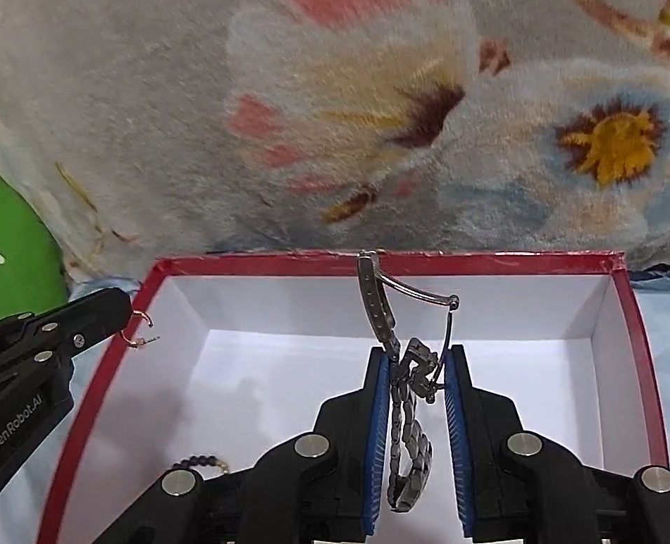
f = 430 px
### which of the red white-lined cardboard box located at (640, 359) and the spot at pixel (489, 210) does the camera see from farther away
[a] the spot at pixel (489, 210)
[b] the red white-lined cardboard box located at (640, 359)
a

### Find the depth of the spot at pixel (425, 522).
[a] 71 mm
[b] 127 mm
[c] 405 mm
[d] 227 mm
d

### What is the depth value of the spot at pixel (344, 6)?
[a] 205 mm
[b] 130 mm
a

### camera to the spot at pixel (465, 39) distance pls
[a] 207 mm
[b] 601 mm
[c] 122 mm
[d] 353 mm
a

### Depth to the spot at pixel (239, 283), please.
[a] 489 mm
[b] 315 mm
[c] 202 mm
b

